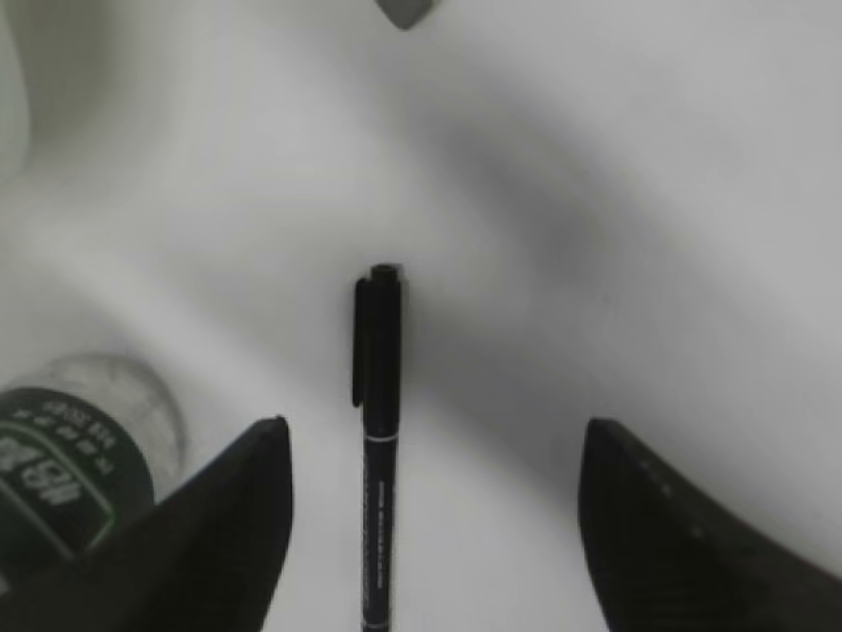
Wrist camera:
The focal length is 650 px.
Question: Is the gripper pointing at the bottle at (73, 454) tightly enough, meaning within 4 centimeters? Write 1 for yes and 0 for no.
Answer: 0

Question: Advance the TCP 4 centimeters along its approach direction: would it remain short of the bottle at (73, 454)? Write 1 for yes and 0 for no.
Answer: 0

